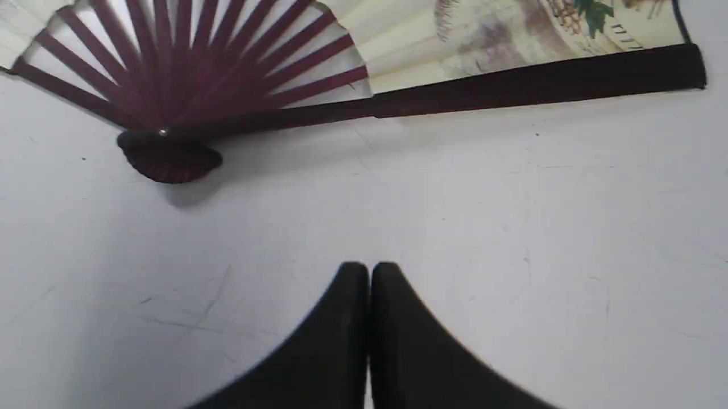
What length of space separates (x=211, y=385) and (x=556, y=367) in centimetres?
18.6

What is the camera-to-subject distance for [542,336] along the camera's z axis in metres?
0.28

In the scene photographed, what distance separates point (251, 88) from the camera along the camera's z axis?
0.953ft

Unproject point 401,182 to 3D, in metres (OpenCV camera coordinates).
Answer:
(0.020, -0.005, 0.295)

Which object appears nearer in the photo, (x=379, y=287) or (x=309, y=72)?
(x=379, y=287)

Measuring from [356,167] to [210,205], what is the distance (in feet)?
0.28

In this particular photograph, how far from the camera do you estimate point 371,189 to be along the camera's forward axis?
29.4 centimetres

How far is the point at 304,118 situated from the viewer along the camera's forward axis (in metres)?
0.28

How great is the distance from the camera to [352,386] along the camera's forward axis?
0.07 m

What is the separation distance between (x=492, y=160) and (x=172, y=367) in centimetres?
21.2

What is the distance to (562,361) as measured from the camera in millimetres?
279

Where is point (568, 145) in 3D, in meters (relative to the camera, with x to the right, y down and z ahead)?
(0.118, -0.027, 0.301)

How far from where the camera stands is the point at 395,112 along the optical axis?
29.9 centimetres

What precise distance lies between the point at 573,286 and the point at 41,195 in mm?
304

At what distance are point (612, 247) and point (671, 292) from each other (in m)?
0.04

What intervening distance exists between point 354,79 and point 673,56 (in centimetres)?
19.1

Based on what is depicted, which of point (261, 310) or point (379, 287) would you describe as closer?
point (379, 287)

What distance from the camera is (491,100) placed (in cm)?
30.1

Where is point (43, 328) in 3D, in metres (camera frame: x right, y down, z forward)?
(-0.175, 0.075, 0.277)

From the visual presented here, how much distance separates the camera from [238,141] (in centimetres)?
29.7

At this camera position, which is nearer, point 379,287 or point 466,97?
point 379,287
